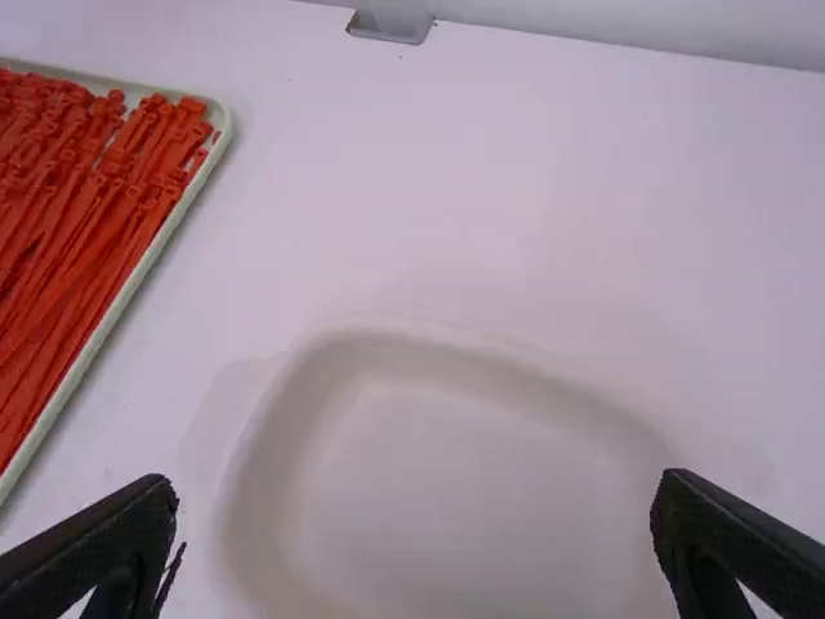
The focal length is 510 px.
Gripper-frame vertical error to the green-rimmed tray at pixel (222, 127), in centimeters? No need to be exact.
It's 4 centimeters up.

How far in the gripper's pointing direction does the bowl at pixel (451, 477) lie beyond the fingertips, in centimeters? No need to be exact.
Around 11 centimeters forward.

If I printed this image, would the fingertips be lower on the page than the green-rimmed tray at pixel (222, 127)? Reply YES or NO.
YES.

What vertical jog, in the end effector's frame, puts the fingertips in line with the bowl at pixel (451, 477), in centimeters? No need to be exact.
It's 10 centimeters down.

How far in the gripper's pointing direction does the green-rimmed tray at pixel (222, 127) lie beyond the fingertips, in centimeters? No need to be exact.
Around 30 centimeters forward.

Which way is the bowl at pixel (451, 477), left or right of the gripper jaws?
Should be right.

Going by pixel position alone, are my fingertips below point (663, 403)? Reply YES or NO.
YES.

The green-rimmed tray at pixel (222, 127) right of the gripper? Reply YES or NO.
NO

